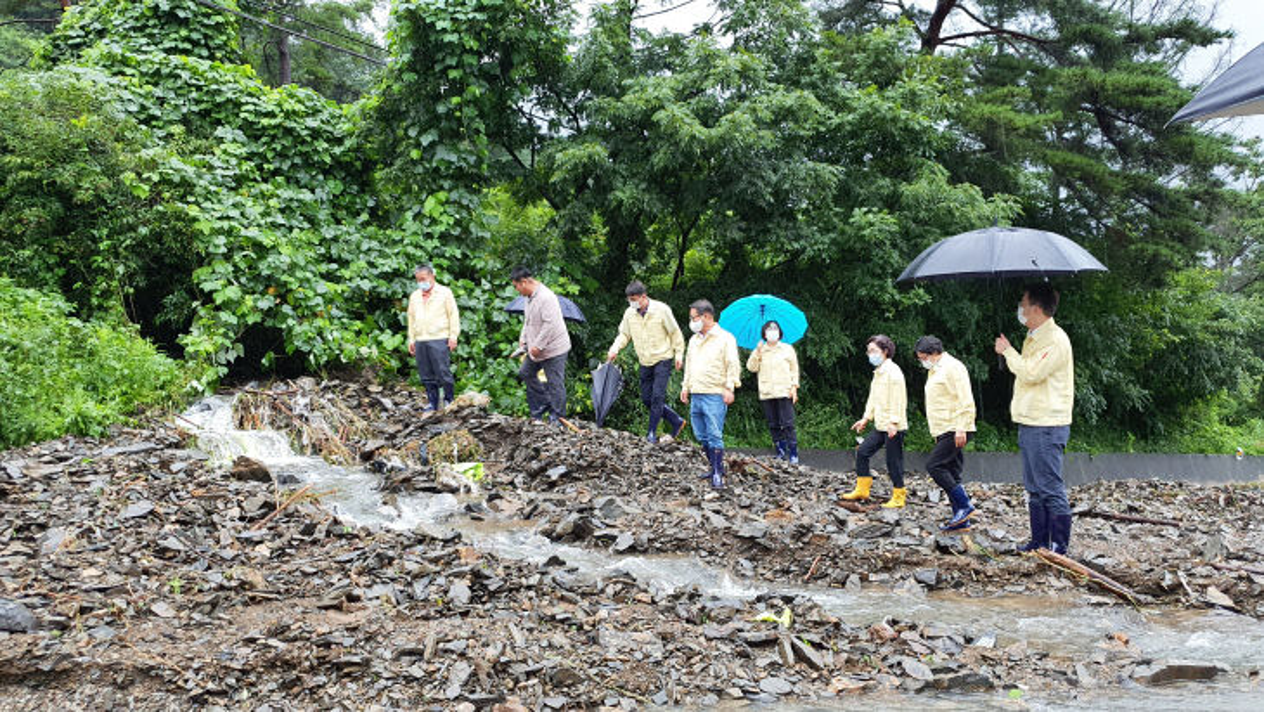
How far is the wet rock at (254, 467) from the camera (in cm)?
800.8
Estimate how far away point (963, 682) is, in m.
4.406
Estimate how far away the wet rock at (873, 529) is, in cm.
728.1
